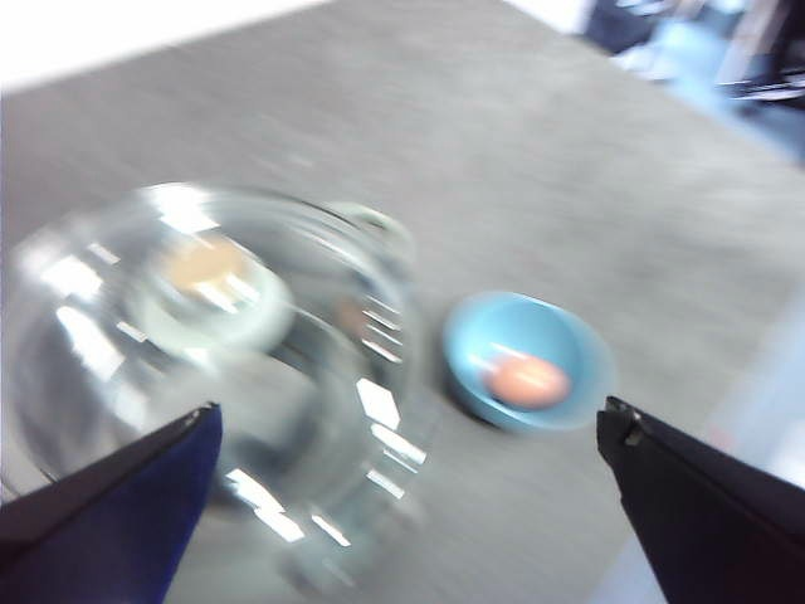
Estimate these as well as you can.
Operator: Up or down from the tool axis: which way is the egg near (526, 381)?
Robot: down
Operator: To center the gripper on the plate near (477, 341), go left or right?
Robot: right
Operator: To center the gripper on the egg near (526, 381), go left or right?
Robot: right
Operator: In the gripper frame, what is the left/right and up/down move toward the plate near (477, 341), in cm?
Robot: 5.5 to the right / 12.7 down
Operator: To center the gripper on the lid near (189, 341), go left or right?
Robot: left
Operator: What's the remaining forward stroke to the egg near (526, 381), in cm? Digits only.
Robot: 27.2
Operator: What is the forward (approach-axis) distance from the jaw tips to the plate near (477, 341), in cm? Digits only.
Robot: 32.4
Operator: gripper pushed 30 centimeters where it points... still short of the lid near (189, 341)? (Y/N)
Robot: N
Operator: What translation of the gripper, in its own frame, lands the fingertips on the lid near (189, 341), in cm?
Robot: 10.9 to the left / 4.4 down / 14.2 forward
